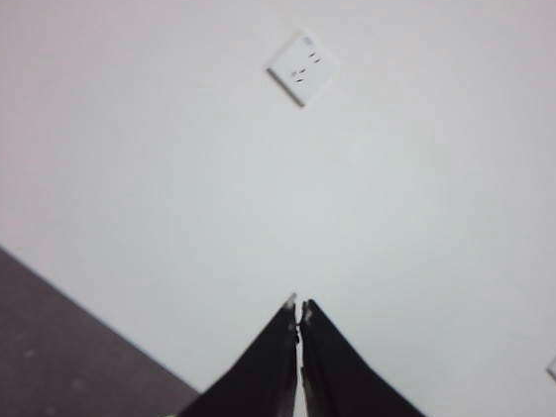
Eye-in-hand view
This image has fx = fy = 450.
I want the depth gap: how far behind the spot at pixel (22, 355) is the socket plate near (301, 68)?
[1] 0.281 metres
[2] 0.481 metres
[1]
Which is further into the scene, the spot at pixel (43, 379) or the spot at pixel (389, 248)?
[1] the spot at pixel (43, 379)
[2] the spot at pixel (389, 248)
[2]
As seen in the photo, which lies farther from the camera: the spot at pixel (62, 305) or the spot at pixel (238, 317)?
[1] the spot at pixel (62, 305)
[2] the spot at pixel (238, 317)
[2]
